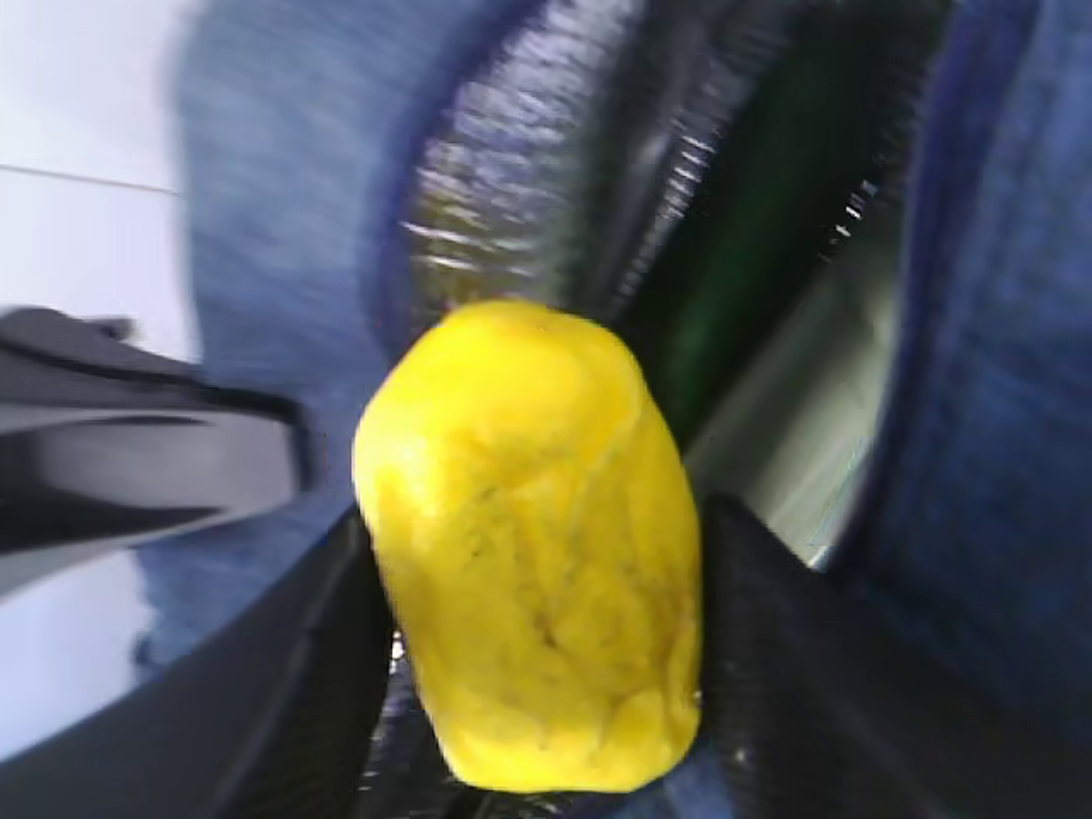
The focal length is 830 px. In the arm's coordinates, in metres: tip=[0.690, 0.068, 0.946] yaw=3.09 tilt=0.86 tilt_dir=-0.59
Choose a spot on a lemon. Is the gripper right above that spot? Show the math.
Lemon: pixel (533, 546)
Going straight down, the gripper lands at: (541, 554)
Offset right in the image ≈ 0.015 m
Offset up in the image ≈ 0.006 m
Image right, in the arm's axes = (cos(yaw), sin(yaw)) = (cos(3.09), sin(3.09)) = (-0.999, 0.052)
Image up, in the arm's axes = (-sin(yaw), cos(yaw)) = (-0.052, -0.999)
Move = offset right * image right + offset up * image up = 0.015 * (-0.999, 0.052) + 0.006 * (-0.052, -0.999) = (-0.015, -0.005) m
Goal = tip + move = (0.690, 0.068) + (-0.015, -0.005) = (0.675, 0.063) m
Distance to move = sqrt((-0.015)^2 + (-0.005)^2) = 0.016 m
Lined up (within 0.02 m)? 0.016 < 0.02, so yes
